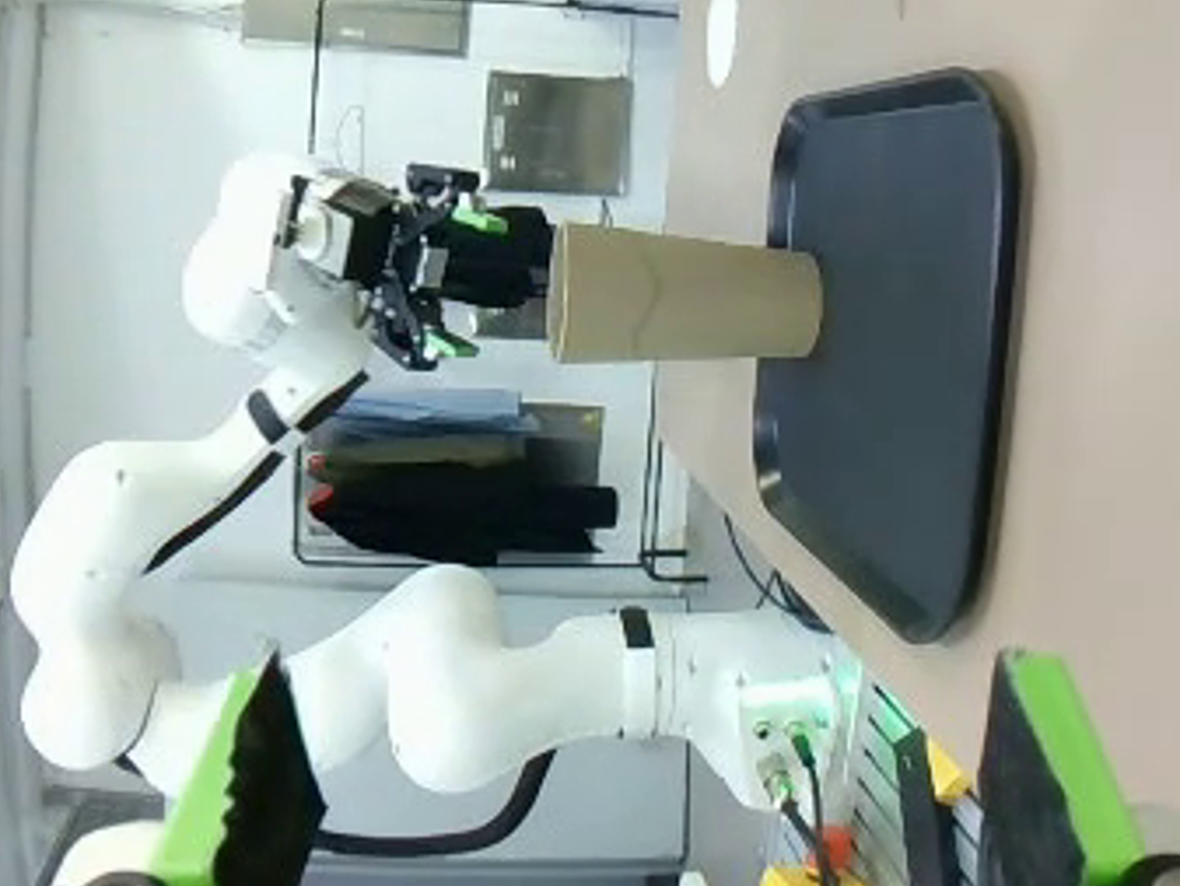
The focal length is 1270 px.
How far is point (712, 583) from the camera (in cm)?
427.5
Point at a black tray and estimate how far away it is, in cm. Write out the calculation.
Location: (898, 180)
Edges: (866, 600), (904, 83)
Size in the image = sqrt((904 - 866)^2 + (600 - 83)^2) = 518 px
True size: about 26.1 cm
Distance = focal length * true size / size in the image = 1270 * 26.1 / 518 = 64.0 cm
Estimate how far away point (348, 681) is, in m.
1.028
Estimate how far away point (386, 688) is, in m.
1.021
